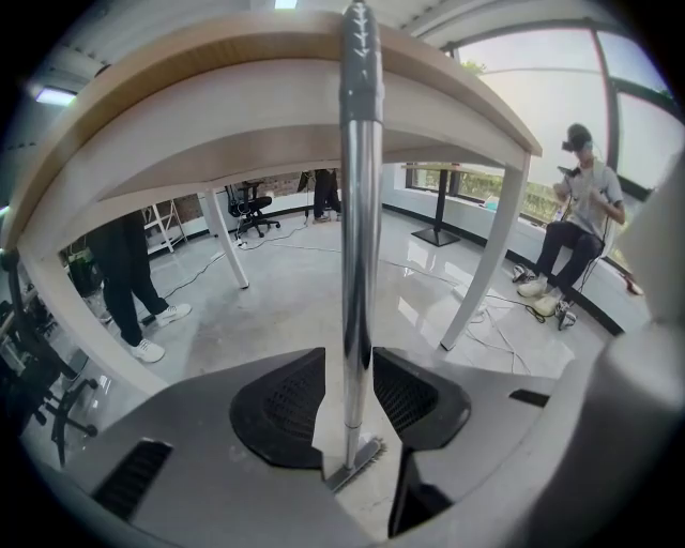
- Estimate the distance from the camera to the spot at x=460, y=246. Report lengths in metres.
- ~1.35 m
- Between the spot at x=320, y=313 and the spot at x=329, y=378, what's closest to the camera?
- the spot at x=329, y=378
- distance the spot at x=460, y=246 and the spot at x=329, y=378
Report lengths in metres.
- ~1.56 m
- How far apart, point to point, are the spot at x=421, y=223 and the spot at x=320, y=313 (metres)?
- ~1.81 m
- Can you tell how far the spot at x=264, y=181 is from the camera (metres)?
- ~2.37 m
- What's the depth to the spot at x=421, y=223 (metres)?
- ~1.94 m
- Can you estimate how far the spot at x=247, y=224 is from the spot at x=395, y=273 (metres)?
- ~2.09 m
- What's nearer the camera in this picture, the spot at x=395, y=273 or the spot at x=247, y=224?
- the spot at x=395, y=273
